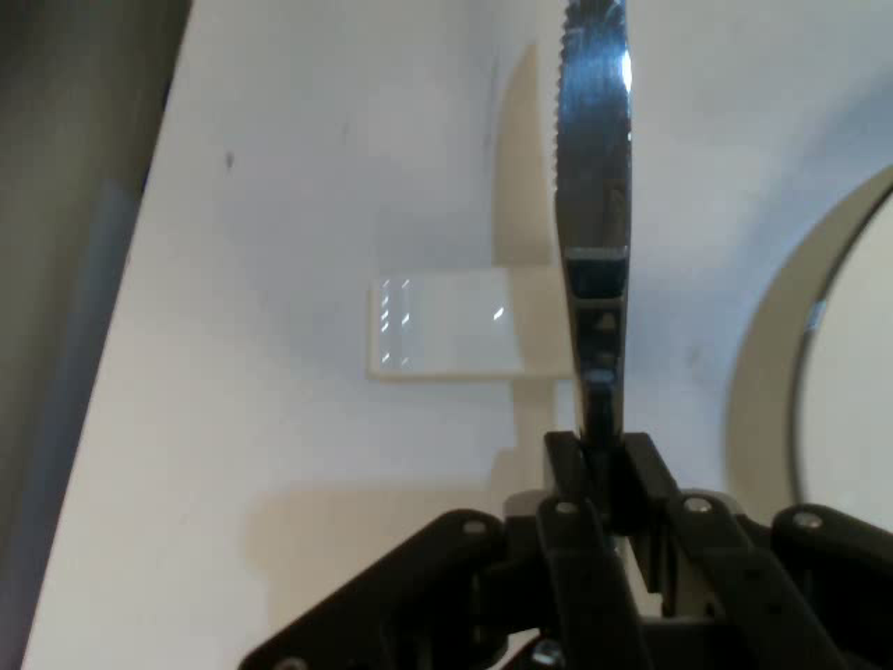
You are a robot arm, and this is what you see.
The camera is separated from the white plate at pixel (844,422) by nine inches.
